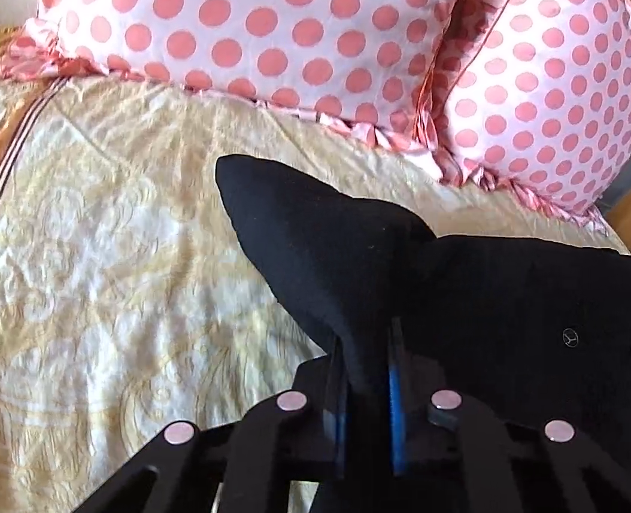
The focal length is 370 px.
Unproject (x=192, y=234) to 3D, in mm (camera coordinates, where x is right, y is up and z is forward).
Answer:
(-80, 13, 229)

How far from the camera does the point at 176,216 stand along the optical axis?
231mm

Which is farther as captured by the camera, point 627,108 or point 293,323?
point 627,108

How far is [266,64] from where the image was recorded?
30.7 cm

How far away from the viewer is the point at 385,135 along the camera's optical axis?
0.378 metres

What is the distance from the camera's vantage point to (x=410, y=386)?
0.280 ft

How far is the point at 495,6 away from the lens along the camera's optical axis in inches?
13.54

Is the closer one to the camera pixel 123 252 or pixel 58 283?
pixel 58 283

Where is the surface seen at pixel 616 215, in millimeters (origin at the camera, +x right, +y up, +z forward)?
(1499, 192, 1386)

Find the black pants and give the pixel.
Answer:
[491, 303]

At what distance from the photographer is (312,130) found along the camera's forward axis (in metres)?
0.353

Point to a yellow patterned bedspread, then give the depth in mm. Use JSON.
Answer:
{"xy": [90, 267], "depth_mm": 189}

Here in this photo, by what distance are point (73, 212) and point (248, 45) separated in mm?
207

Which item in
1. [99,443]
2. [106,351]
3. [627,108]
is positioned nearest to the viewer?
[99,443]

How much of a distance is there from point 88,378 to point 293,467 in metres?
0.142

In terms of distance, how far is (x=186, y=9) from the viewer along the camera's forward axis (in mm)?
256

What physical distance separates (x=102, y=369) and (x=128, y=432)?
0.113 ft

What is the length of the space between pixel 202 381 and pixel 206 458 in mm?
116

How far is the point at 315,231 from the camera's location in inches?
5.66
